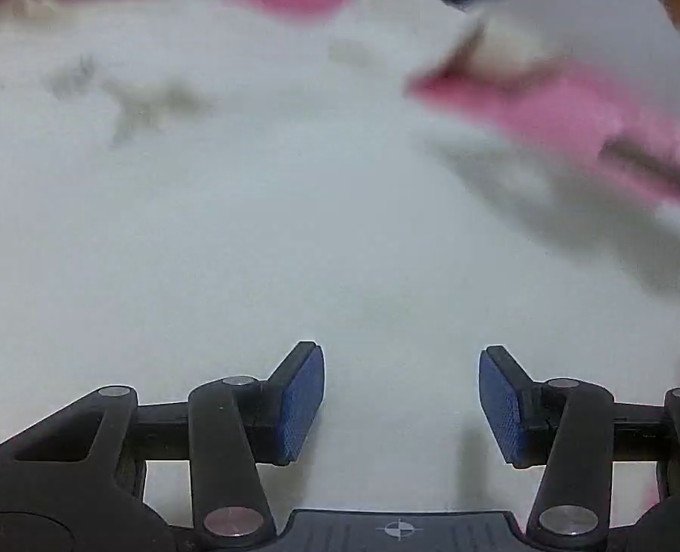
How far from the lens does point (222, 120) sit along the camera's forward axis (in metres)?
0.323

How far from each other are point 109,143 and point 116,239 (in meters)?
0.084

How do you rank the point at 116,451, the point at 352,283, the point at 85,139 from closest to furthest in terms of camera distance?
the point at 116,451 → the point at 352,283 → the point at 85,139

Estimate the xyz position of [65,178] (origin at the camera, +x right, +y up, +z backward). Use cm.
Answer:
(-13.0, 4.3, -24.3)

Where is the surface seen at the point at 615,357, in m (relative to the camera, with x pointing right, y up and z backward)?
(0.115, -0.036, -0.219)

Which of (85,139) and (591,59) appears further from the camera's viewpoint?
(591,59)

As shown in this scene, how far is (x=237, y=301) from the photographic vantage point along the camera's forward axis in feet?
0.682

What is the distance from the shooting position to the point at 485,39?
53.9 cm

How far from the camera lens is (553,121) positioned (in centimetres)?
49.5

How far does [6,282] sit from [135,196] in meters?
0.078

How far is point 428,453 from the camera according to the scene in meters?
0.168

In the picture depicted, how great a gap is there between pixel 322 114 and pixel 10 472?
1.056 ft

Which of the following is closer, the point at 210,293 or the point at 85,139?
the point at 210,293

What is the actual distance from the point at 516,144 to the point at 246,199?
0.223 metres

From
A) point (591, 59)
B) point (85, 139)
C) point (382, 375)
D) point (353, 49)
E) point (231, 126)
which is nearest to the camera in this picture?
point (382, 375)

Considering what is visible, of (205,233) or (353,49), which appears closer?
(205,233)

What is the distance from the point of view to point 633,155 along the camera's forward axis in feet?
1.509

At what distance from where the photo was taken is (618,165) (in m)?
0.441

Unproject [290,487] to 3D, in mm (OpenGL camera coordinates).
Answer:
(-15, -59, -150)

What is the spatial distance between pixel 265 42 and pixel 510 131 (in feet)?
0.719

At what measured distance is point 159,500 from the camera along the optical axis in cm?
13.2

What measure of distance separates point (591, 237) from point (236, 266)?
202 millimetres

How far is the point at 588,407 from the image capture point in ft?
0.299
